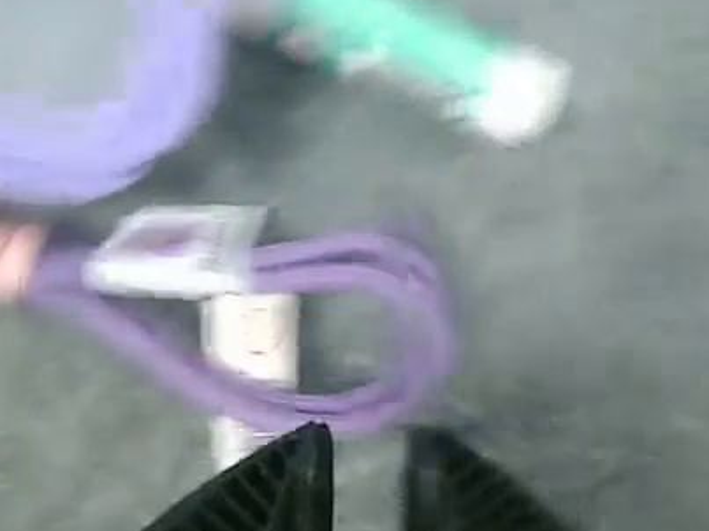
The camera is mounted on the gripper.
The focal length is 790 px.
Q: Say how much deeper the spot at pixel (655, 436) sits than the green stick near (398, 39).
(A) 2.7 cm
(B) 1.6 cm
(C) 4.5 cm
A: (A) 2.7 cm
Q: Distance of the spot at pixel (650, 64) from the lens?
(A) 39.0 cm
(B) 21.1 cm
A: (B) 21.1 cm
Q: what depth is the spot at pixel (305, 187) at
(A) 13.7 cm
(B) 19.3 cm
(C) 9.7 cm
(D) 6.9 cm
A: (B) 19.3 cm
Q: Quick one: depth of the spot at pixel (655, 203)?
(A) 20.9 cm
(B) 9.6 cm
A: (A) 20.9 cm
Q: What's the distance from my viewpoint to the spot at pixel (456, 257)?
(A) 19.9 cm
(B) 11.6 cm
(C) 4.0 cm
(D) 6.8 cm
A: (A) 19.9 cm
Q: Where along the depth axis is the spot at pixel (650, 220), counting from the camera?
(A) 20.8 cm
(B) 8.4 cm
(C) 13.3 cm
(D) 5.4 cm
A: (A) 20.8 cm
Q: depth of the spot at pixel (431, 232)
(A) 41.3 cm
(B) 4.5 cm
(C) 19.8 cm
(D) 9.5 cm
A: (C) 19.8 cm
